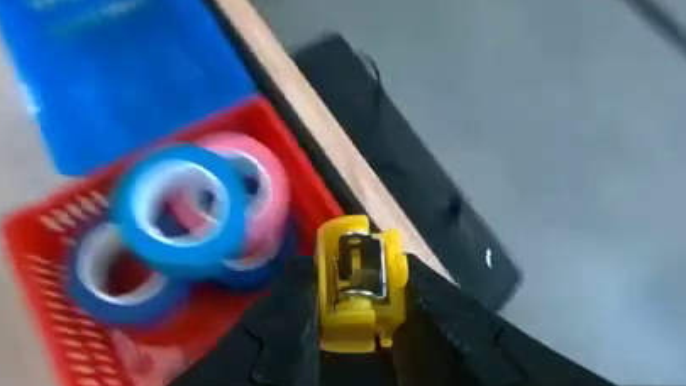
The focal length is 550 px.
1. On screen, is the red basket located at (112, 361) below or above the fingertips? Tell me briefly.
In the photo, the red basket located at (112, 361) is below the fingertips.
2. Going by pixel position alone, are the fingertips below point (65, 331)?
No.
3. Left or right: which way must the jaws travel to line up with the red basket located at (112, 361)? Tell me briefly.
Measured against the claw, the red basket lies left.
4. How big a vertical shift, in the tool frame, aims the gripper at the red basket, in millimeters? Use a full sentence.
Measured in the wrist cam image, the red basket's vertical distance from the end effector's aim line is 136 millimeters down.
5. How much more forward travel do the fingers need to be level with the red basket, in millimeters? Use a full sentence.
Along where the gripper points, the separation between its tips and the red basket is 140 millimeters.
